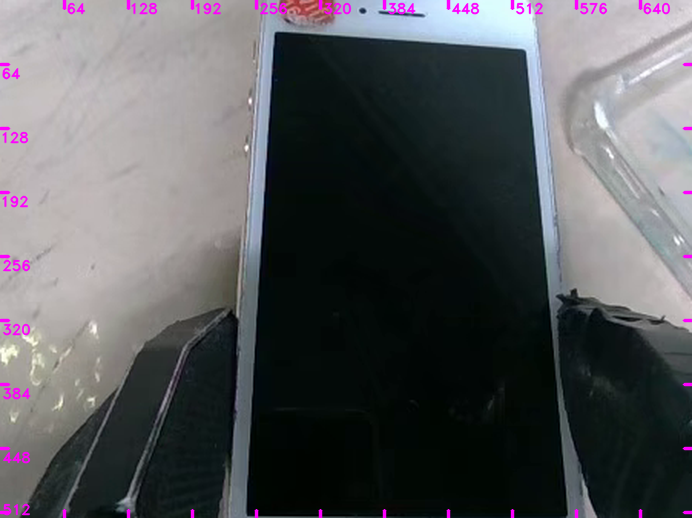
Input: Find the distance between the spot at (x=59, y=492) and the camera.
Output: That's 0.059 metres.
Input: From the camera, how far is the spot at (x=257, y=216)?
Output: It's about 0.103 metres away.
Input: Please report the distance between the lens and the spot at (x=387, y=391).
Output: Roughly 0.093 metres.
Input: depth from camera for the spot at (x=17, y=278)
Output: Approximately 0.102 metres.
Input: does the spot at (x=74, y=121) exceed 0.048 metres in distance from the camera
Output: yes
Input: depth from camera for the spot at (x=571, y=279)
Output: About 0.118 metres from the camera.
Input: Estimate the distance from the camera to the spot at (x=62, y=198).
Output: The camera is 0.107 metres from the spot at (x=62, y=198).
